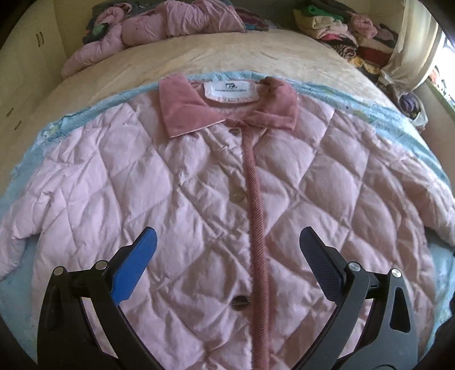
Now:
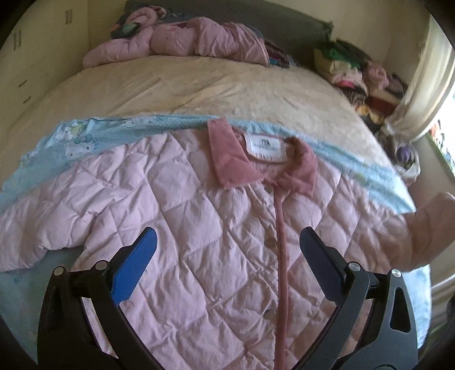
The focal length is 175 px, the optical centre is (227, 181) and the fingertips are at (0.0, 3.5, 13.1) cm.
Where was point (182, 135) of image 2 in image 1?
[136, 99]
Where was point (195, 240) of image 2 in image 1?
[137, 203]
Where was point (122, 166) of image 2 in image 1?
[77, 144]
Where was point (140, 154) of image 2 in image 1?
[94, 129]
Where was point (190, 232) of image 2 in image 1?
[131, 194]
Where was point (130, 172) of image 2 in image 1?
[83, 147]
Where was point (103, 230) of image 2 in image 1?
[53, 207]
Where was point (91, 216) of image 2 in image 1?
[47, 198]
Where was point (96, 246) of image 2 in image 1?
[49, 224]
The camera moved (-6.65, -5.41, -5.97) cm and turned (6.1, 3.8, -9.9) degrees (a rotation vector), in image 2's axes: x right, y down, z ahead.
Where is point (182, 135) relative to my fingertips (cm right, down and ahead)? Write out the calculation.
Match in image 1: (136, 99)
Lens distortion: too large to triangulate
Estimated depth ≈ 31.2 cm
Right of the camera ≈ -8.4 cm
Down from the camera ≈ -8.6 cm
Offset = (right, down, depth) − fingertips = (-8.4, -8.6, 31.2) − (0.0, 3.5, 13.1) = (-8.4, -12.1, 18.1) cm
Between the fingers? no
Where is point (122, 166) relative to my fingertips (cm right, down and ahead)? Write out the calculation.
Match in image 1: (77, 144)
Lens distortion: too large to triangulate
Estimated depth ≈ 24.8 cm
Right of the camera ≈ -17.0 cm
Down from the camera ≈ -2.4 cm
Offset = (right, down, depth) − fingertips = (-17.0, -2.4, 24.8) − (0.0, 3.5, 13.1) = (-17.0, -5.9, 11.7) cm
Between the fingers? no
